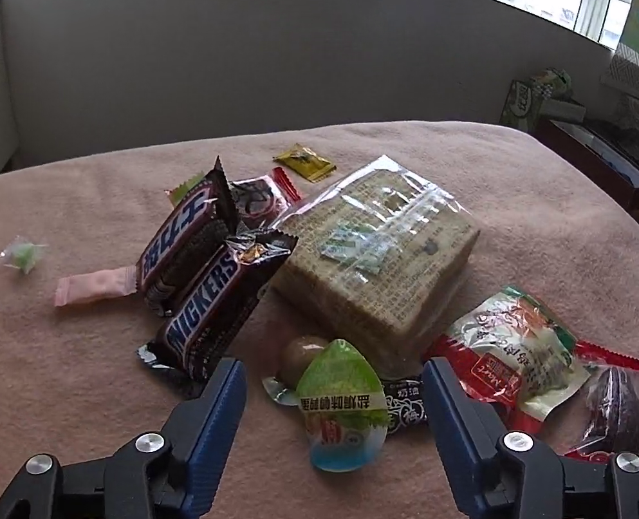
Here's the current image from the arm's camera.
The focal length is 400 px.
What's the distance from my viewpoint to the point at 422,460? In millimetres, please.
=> ~146 mm
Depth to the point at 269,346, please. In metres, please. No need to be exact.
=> ~0.18 m
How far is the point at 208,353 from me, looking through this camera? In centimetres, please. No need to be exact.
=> ~16 cm
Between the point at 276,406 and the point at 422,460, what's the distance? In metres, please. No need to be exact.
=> ~0.07 m
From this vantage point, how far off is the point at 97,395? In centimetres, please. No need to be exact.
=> ~15 cm
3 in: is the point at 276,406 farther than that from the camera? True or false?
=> True
